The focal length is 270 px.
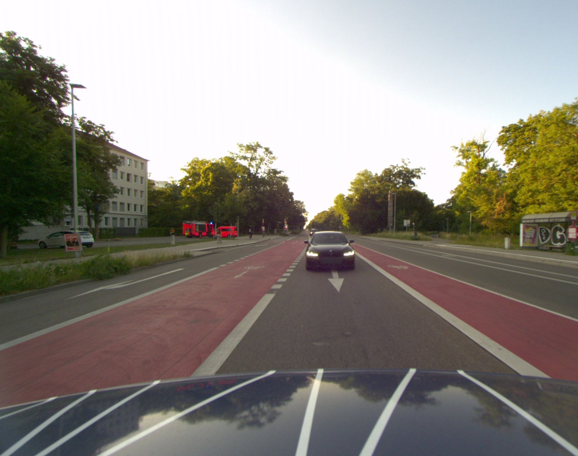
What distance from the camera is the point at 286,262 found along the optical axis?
13.8 m

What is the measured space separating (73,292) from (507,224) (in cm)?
4498

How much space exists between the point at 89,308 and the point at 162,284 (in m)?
2.66

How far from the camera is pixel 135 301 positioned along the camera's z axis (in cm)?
721

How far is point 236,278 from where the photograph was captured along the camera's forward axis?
981cm

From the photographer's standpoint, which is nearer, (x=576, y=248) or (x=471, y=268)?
(x=471, y=268)

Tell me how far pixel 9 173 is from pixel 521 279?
22807 millimetres

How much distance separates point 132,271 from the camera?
1181 centimetres

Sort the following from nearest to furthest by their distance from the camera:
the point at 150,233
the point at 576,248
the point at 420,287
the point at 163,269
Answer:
the point at 420,287 < the point at 163,269 < the point at 576,248 < the point at 150,233

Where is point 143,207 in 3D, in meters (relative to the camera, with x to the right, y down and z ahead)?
(-32.71, -4.76, 67.34)

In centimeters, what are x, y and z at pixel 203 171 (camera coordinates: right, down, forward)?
(-1963, -1328, 6781)

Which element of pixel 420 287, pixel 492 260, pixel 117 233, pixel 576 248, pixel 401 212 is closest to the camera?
pixel 420 287

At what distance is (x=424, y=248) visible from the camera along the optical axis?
917 inches

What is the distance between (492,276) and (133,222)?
2703 inches

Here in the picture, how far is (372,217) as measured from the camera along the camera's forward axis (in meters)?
68.3

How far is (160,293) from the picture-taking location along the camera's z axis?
8030mm

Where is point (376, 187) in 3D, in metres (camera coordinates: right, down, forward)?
(24.68, -11.26, 73.37)

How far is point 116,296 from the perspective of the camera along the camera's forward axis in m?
7.98

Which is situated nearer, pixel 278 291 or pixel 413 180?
pixel 278 291

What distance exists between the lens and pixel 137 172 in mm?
65113

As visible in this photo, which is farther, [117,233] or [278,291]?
[117,233]

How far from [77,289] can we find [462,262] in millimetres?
16242

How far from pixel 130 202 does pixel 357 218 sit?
52.6 meters
